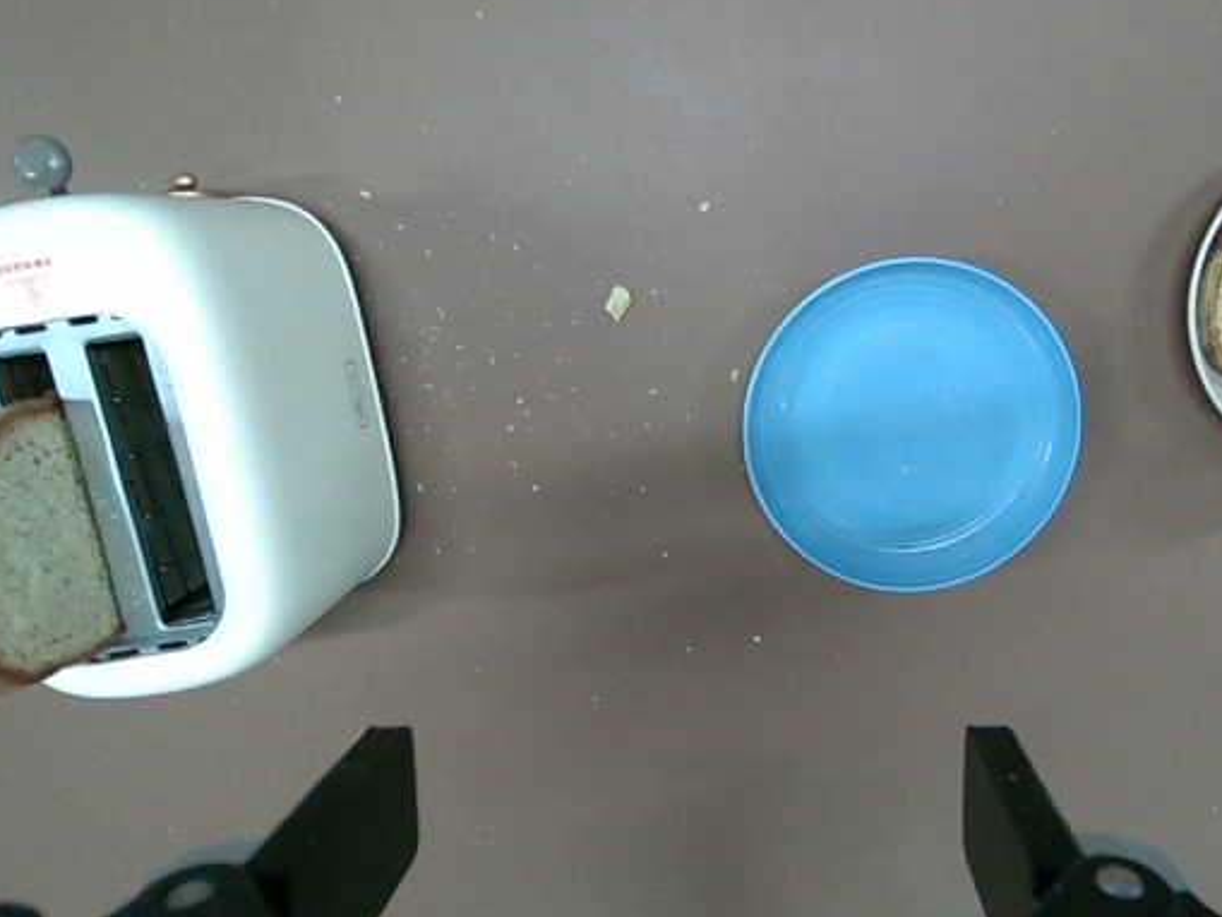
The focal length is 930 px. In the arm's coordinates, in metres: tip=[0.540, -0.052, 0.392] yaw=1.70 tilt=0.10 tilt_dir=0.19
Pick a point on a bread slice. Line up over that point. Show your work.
Bread slice: at (49, 610)
Where the gripper would land: (730, 373)
Gap right in the picture ~ -0.274 m
Gap up in the picture ~ -0.057 m
Picture right, in the arm's axes = (cos(yaw), sin(yaw)) = (cos(1.70), sin(1.70)) = (-0.129, 0.992)
Picture up, in the arm's axes = (-sin(yaw), cos(yaw)) = (-0.992, -0.129)
Move = gap right * picture right + gap up * picture up = -0.274 * (-0.129, 0.992) + (-0.057) * (-0.992, -0.129) = (0.092, -0.264) m
Goal = tip + move = (0.540, -0.052) + (0.092, -0.264) = (0.632, -0.316) m
Length of the move = sqrt(0.092**2 + (-0.264)**2) = 0.280 m
Lined up already (within 0.02 m)? 0.280 >= 0.02, so no
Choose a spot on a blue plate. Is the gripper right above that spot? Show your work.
Blue plate: at (913, 406)
Where the gripper would land: (730, 373)
Gap right in the picture ~ 0.109 m
Gap up in the picture ~ -0.022 m
Picture right, in the arm's axes = (cos(yaw), sin(yaw)) = (cos(1.70), sin(1.70)) = (-0.129, 0.992)
Picture up, in the arm's axes = (-sin(yaw), cos(yaw)) = (-0.992, -0.129)
Move = gap right * picture right + gap up * picture up = 0.109 * (-0.129, 0.992) + (-0.022) * (-0.992, -0.129) = (0.008, 0.111) m
Goal = tip + move = (0.540, -0.052) + (0.008, 0.111) = (0.548, 0.059) m
Length of the move = sqrt(0.008**2 + 0.111**2) = 0.111 m
Lined up (within 0.02 m)? 0.111 >= 0.02, so no
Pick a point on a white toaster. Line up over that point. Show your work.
White toaster: at (193, 325)
Where the gripper would land: (730, 373)
Gap right in the picture ~ -0.224 m
Gap up in the picture ~ 0.053 m
Picture right, in the arm's axes = (cos(yaw), sin(yaw)) = (cos(1.70), sin(1.70)) = (-0.129, 0.992)
Picture up, in the arm's axes = (-sin(yaw), cos(yaw)) = (-0.992, -0.129)
Move = gap right * picture right + gap up * picture up = -0.224 * (-0.129, 0.992) + 0.053 * (-0.992, -0.129) = (-0.024, -0.229) m
Goal = tip + move = (0.540, -0.052) + (-0.024, -0.229) = (0.516, -0.281) m
Length of the move = sqrt((-0.024)**2 + (-0.229)**2) = 0.230 m
Lined up already (within 0.02 m)? 0.230 >= 0.02, so no
